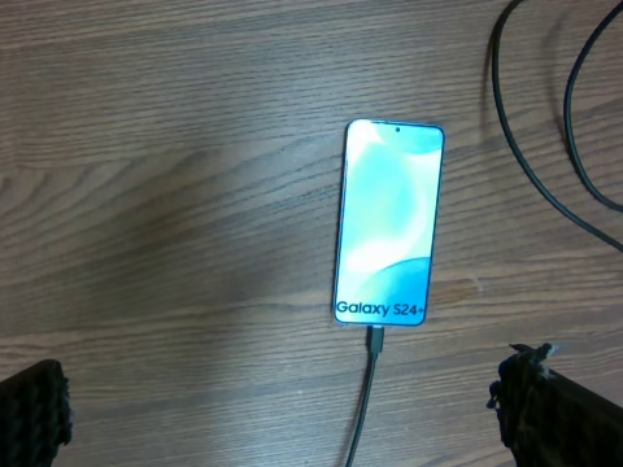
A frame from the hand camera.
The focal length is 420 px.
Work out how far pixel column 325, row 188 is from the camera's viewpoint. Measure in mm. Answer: 330 mm
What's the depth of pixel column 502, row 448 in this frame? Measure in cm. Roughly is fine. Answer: 38 cm
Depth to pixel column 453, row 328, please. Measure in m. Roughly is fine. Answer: 0.36 m
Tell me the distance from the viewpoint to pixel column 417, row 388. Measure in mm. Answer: 363 mm
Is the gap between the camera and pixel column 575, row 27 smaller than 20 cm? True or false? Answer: false
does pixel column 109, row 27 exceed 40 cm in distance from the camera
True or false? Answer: false
